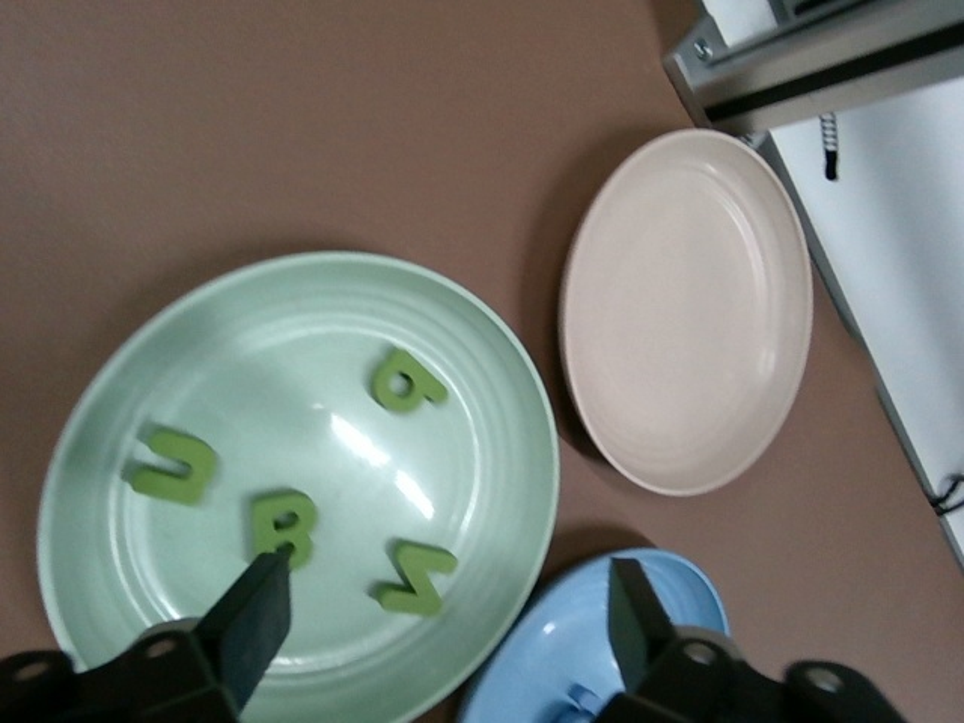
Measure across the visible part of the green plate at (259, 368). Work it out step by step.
Physical size ~ 19.9 cm
Edges: (75, 409), (541, 561)
Size in the image = sqrt((541 - 75)**2 + (561 - 409)**2) = 490 px
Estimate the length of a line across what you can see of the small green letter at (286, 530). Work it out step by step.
Physical size ~ 2.2 cm
Edges: (253, 530), (311, 530)
Size in the image = 311 - 253 = 58 px
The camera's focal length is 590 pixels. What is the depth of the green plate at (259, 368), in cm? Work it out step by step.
Distance = focal length * physical size / size in the image = 590 * 19.9 / 490 = 24.0 cm
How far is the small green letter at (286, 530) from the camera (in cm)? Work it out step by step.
Distance = focal length * physical size / size in the image = 590 * 2.2 / 58 = 22.4 cm
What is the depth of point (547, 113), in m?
0.287
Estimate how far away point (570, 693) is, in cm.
33.1
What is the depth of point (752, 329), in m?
0.371
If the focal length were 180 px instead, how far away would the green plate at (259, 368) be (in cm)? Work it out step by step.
Distance = focal length * physical size / size in the image = 180 * 19.9 / 490 = 7.3 cm
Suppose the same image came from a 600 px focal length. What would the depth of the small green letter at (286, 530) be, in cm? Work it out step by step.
Distance = focal length * physical size / size in the image = 600 * 2.2 / 58 = 22.8 cm
